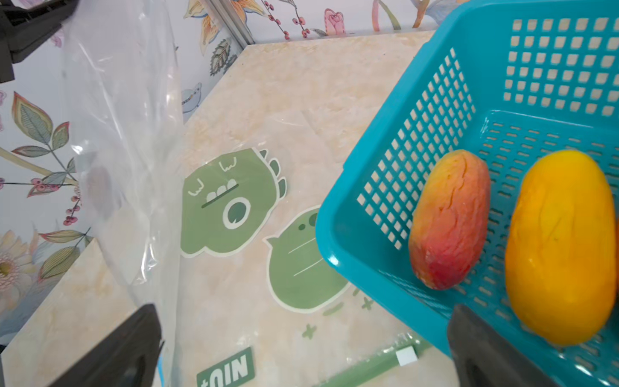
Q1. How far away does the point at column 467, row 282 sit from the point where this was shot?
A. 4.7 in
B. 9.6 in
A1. B.

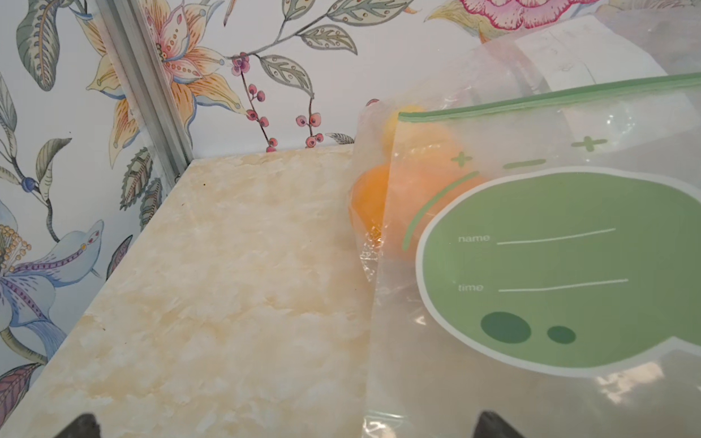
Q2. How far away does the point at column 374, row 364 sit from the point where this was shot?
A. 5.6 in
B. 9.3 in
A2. B.

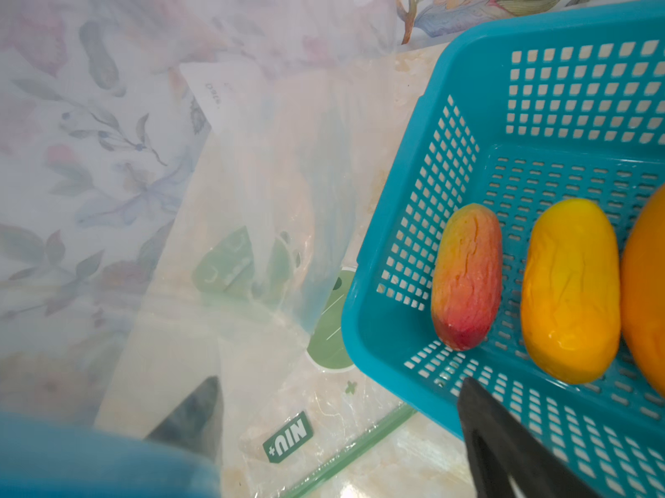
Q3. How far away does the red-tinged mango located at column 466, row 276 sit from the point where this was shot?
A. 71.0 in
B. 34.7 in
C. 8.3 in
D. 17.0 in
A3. C.

